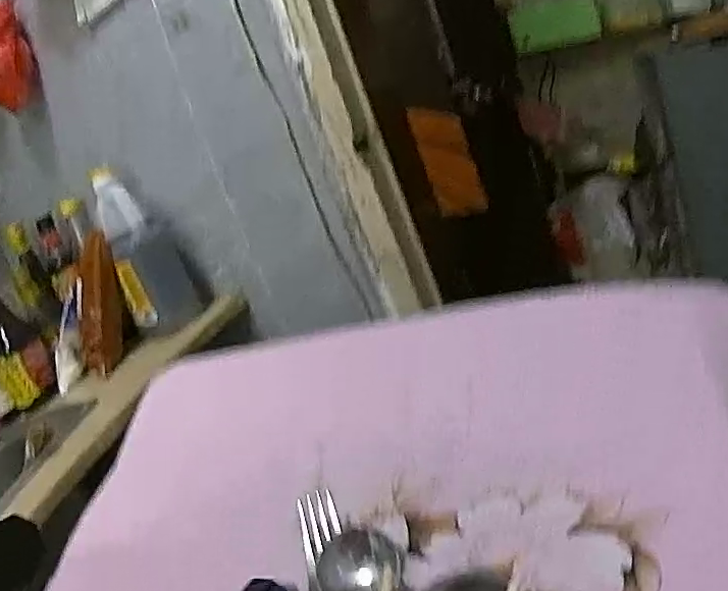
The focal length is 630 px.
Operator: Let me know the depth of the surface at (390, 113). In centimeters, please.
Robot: That's 80.0 cm.
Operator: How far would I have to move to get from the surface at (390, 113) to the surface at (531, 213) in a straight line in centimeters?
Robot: Around 78.7 cm.
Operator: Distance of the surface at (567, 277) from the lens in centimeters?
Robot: Close to 156.6 cm.
